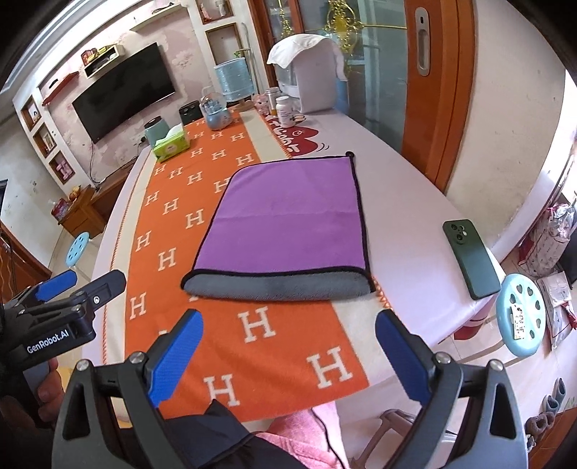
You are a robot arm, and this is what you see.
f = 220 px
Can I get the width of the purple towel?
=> I'd say 29.8 cm.
